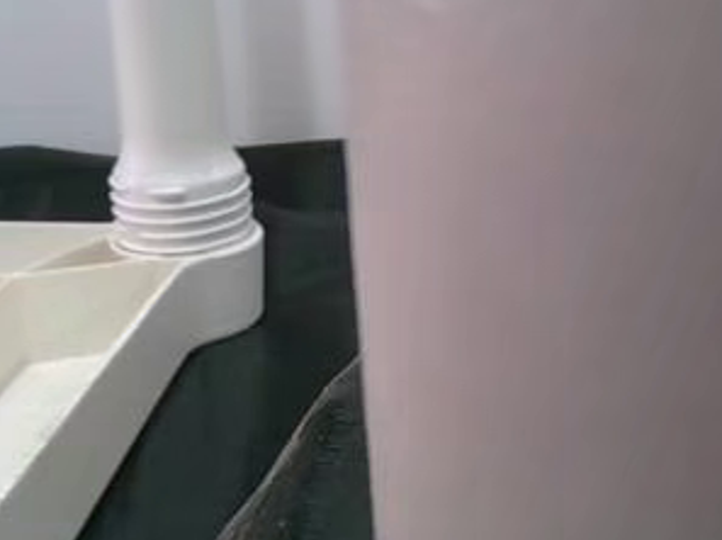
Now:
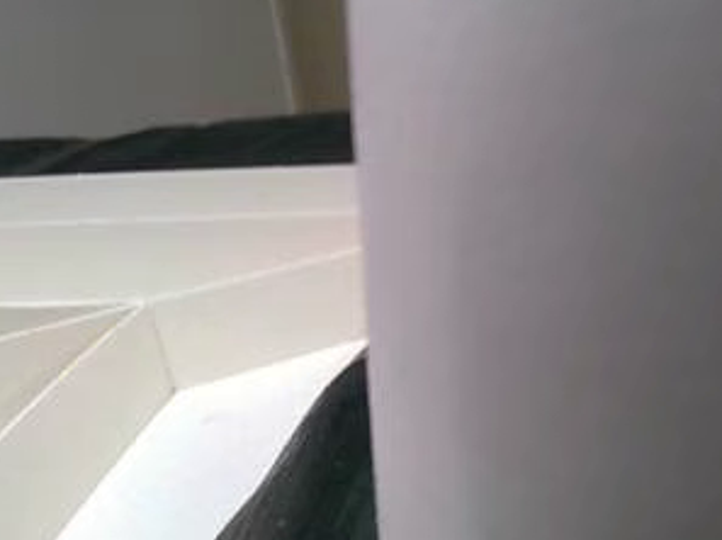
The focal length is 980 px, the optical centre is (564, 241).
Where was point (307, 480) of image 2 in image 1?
on the gripper
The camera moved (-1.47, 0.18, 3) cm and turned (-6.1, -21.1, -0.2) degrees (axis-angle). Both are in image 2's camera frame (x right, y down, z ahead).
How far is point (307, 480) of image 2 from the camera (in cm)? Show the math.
Match in image 1: it moves with the camera, so can't triangulate
Depth by eye ≈ 6.9 cm
